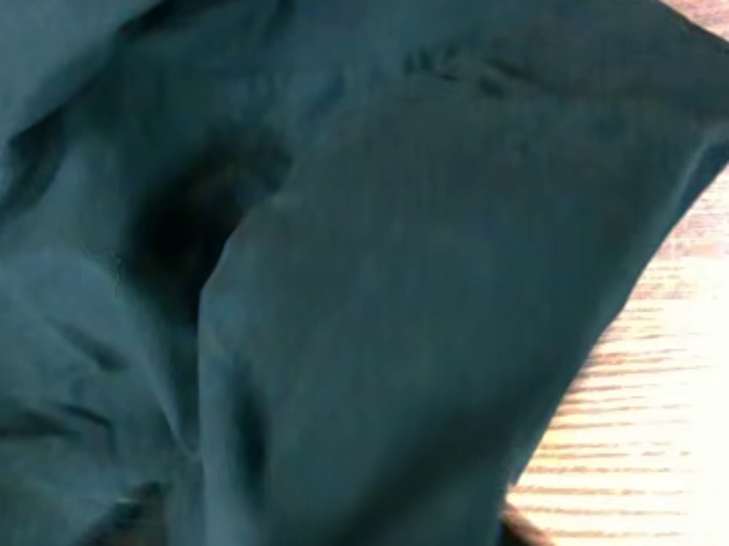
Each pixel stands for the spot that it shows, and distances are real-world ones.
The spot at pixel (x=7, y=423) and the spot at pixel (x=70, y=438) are 2.9 cm apart.
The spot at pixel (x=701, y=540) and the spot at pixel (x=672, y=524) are 1.1 cm apart.
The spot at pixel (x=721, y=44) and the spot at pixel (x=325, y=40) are 11.6 cm apart.
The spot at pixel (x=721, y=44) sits 19.5 cm from the camera.
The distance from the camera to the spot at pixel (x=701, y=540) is 23.4 cm.
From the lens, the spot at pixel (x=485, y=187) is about 19.4 cm away.
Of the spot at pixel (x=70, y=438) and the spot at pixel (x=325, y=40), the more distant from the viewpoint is the spot at pixel (x=70, y=438).
